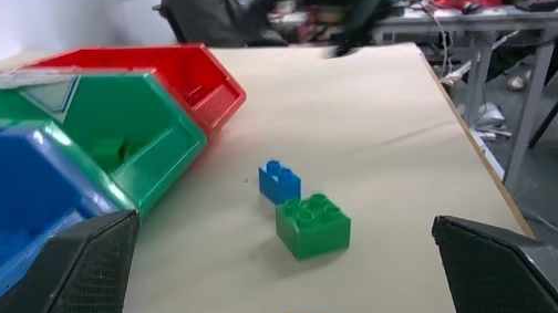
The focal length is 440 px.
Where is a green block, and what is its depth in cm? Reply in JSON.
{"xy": [312, 226], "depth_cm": 23.6}
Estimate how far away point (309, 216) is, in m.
0.236
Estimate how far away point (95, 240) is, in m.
0.076
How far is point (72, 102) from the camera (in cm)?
33.6
